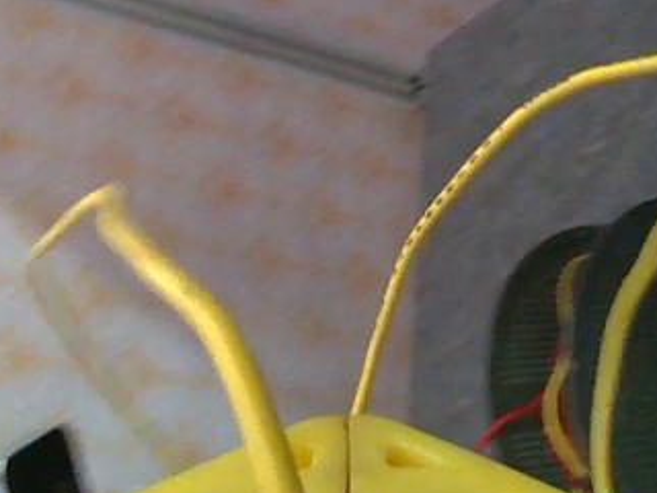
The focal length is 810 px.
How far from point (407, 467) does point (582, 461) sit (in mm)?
321

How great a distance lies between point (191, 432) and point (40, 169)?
1.028 feet

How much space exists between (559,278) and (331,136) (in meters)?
0.584

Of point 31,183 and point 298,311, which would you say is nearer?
point 31,183

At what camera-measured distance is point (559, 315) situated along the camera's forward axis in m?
0.436

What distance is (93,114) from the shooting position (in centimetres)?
87.0

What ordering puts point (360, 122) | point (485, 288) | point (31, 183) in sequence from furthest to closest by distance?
point (360, 122)
point (31, 183)
point (485, 288)

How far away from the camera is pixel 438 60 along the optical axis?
3.097ft

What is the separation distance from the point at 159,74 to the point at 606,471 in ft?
2.281

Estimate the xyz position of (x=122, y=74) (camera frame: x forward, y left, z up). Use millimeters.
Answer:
(891, 231, 193)

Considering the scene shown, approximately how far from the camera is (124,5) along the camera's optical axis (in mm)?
886

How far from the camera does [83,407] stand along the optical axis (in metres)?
0.814

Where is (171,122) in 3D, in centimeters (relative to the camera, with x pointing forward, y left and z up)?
(90.7, 17.8, 14.2)

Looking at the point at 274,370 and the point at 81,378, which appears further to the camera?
the point at 274,370

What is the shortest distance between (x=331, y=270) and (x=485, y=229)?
225 mm

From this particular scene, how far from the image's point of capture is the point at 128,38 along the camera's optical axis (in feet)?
2.955

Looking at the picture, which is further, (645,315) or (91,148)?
(91,148)

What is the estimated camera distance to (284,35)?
37.69 inches

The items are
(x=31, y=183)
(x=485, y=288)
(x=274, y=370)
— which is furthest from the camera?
(x=274, y=370)

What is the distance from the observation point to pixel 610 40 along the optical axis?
668 millimetres

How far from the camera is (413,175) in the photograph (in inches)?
40.58

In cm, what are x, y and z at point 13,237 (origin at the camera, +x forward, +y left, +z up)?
(81.3, 31.5, 1.1)

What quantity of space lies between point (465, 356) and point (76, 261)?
40.3 cm
